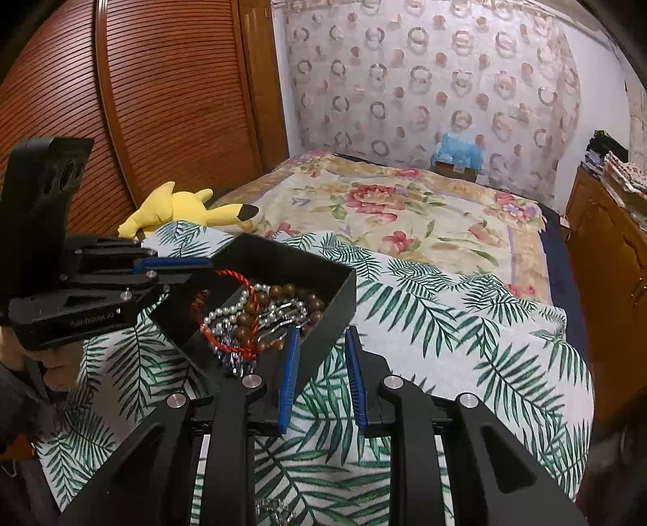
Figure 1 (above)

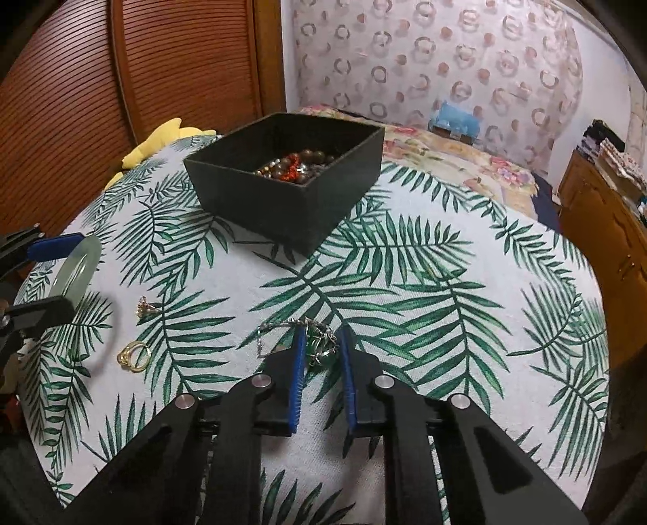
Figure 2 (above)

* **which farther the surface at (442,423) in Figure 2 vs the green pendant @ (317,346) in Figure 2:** the green pendant @ (317,346) in Figure 2
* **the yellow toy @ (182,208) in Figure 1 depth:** 629 millimetres
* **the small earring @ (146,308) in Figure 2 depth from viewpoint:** 148 millimetres
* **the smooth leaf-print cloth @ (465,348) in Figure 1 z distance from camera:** 184 millimetres
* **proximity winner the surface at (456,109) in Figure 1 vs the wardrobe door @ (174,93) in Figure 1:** the wardrobe door @ (174,93) in Figure 1
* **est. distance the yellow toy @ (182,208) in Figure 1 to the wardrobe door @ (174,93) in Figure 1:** 572 millimetres
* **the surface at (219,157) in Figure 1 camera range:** 1026 millimetres
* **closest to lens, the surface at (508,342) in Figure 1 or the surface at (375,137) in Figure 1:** the surface at (508,342) in Figure 1
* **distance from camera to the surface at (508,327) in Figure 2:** 129 millimetres
